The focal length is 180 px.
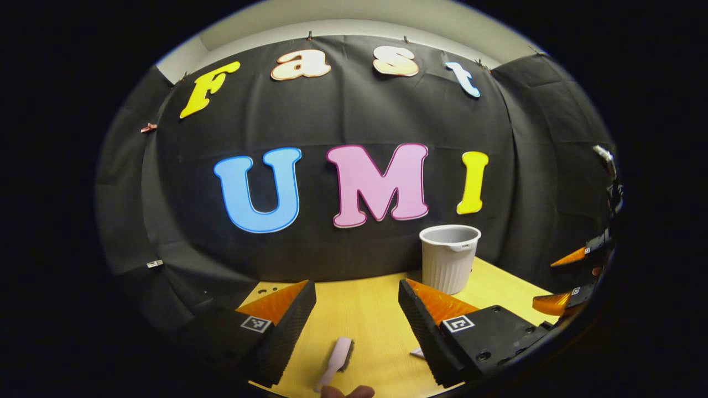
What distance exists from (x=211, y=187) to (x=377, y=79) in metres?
0.775

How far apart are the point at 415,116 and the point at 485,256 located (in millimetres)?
805

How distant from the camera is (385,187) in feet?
1.909

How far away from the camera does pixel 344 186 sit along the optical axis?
1.869ft

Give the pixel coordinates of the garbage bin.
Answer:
[448, 257]

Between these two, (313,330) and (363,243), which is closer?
(313,330)

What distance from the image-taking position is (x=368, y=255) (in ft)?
2.060

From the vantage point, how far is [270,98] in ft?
1.560

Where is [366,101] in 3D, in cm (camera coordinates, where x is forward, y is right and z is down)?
(50.8, 4.5, -38.9)

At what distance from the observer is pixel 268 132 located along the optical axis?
503 millimetres

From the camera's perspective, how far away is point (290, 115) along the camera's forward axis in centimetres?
49.8

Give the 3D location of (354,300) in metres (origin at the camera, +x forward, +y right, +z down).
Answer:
(0.550, 0.002, 0.399)

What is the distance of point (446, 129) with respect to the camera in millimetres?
549

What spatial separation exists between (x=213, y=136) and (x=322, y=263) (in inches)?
28.00

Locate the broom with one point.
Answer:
[336,362]

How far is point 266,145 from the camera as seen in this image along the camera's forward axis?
1.680 ft

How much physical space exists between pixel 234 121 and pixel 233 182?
0.261 meters
